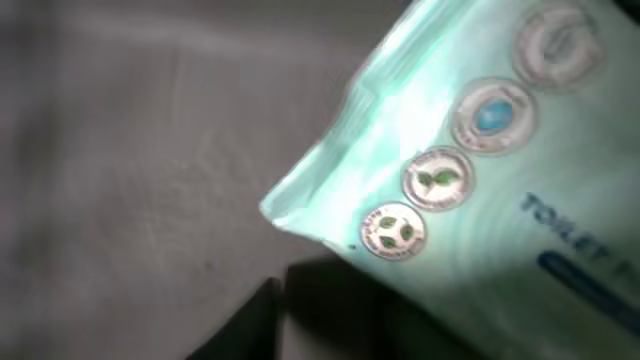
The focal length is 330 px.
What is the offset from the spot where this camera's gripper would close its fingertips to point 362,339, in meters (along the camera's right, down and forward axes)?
(0.013, 0.014, 0.001)

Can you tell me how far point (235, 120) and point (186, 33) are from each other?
0.03 m

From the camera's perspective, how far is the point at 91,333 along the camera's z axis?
0.11 meters

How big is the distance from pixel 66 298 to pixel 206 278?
2.03 inches

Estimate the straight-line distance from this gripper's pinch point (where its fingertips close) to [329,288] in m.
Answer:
0.004

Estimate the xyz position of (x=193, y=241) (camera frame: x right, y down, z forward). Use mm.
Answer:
(-39, 19, 99)

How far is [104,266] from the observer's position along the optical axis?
10.4 centimetres

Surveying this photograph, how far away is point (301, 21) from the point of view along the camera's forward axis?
0.08m

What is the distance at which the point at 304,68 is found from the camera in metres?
0.09

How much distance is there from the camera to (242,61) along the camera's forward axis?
3.47 inches

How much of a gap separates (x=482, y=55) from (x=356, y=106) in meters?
0.03

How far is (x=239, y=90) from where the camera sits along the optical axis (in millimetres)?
90

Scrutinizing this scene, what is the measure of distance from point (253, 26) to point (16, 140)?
8.4cm

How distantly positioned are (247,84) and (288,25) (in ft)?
0.06

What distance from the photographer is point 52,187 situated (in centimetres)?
10.2

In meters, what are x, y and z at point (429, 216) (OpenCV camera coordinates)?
(0.024, 0.008, 0.073)

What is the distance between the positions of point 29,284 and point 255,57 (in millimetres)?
108

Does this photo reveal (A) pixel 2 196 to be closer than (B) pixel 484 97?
No

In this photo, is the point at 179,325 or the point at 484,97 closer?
the point at 484,97

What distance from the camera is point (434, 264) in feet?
0.24

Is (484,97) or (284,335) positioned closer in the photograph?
(484,97)

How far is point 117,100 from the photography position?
95 mm

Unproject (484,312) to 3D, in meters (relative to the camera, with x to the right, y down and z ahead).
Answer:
(0.036, 0.030, 0.072)

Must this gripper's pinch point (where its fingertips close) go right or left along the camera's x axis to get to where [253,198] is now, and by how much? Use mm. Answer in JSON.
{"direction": "left", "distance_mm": 19}

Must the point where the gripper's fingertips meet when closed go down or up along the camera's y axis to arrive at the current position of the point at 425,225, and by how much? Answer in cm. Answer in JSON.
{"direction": "up", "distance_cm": 2.4}
